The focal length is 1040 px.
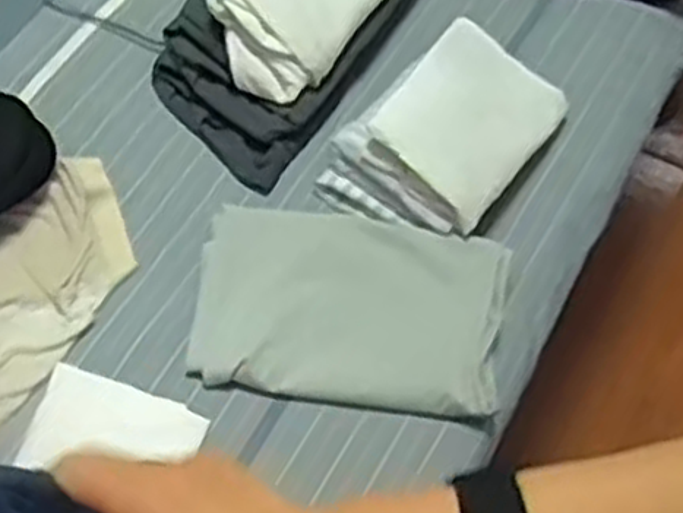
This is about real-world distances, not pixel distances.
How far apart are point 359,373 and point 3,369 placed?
304 mm

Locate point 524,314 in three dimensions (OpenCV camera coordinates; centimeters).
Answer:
(16.3, 5.4, 96.5)

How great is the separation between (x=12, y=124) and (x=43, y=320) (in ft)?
0.645

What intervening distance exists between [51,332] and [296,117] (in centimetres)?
31.5

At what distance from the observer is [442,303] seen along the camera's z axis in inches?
36.97

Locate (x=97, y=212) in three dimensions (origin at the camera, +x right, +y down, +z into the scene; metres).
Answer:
(-0.228, -0.041, 0.952)

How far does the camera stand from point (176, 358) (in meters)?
0.879

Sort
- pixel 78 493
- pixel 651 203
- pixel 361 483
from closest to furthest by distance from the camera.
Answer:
pixel 78 493
pixel 361 483
pixel 651 203

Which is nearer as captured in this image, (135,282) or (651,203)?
(135,282)

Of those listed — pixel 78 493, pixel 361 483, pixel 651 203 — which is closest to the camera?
pixel 78 493

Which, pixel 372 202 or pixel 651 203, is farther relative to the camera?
pixel 651 203

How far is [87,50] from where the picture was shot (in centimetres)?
106.7

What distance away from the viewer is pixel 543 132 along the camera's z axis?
3.516 feet

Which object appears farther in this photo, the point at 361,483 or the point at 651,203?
the point at 651,203

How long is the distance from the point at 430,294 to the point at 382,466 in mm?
160

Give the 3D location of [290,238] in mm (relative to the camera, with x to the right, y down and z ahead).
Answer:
(-48, -16, 965)

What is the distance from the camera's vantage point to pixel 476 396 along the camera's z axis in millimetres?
894

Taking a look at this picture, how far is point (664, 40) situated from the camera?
1234 millimetres

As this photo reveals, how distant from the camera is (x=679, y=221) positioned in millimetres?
2057

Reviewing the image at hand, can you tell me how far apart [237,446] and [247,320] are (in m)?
0.110

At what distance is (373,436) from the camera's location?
0.900 m

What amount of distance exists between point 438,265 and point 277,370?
182mm

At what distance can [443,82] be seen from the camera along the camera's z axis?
1005 millimetres
